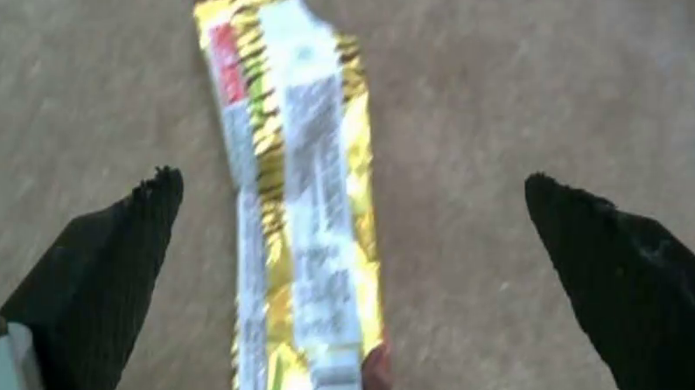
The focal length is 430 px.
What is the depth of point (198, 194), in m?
0.22
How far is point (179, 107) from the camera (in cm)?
22.5
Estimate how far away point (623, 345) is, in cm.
8.8
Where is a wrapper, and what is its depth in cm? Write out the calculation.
Pixel: (302, 170)
Edge pixels: (238, 226), (373, 214)
Apparent size = √((373 − 238)² + (226 − 214)²) = 136 px
Real size ≈ 6.9 cm
Distance from the camera = focal length × real size ÷ apparent size = 430 × 6.9 ÷ 136 = 21.8 cm
